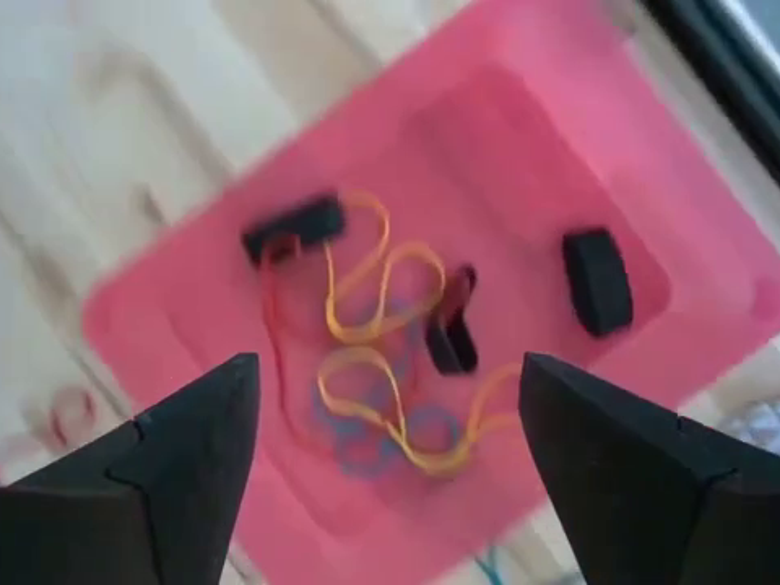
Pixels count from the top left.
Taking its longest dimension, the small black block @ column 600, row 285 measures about 2.2 inches.
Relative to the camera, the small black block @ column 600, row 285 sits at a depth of 10.4 inches.
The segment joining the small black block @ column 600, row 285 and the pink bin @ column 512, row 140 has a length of 3.5 inches.
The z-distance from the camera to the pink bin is 11.3 inches.
